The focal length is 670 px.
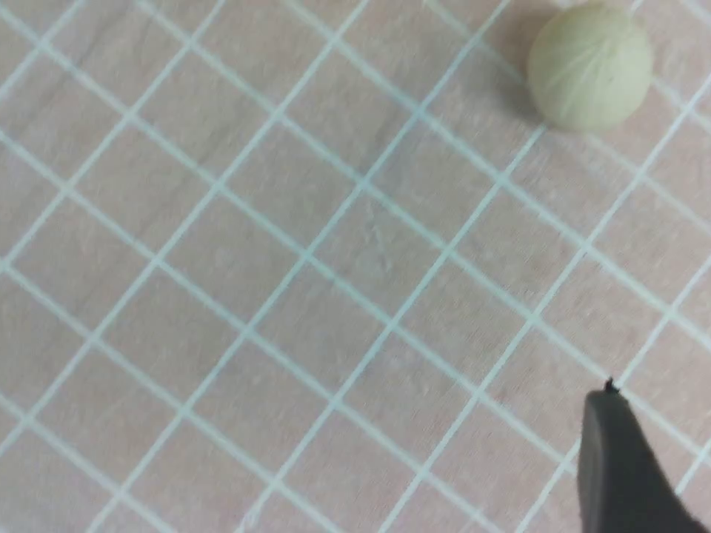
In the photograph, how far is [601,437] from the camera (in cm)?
9.2

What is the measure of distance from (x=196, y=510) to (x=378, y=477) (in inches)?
3.07

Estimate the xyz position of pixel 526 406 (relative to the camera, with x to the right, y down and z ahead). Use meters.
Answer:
(0.077, 0.063, 0.297)

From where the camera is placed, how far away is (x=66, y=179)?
0.308 meters

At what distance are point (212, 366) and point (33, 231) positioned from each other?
0.097 m

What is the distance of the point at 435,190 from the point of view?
30.8 centimetres

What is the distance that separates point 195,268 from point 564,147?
178 millimetres

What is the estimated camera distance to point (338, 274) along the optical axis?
30.4 centimetres

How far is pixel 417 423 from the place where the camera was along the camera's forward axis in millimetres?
296

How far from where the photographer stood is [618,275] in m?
0.304

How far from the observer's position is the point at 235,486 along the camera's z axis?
0.292 metres

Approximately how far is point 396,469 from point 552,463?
7.0cm

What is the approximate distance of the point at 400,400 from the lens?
297 mm

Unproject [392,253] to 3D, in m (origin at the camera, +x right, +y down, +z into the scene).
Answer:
(0.017, -0.006, 0.305)

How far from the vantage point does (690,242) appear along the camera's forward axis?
306 mm

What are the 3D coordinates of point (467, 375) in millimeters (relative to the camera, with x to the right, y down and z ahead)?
(50, 49, 298)

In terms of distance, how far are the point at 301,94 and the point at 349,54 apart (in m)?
0.029

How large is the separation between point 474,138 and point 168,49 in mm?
143
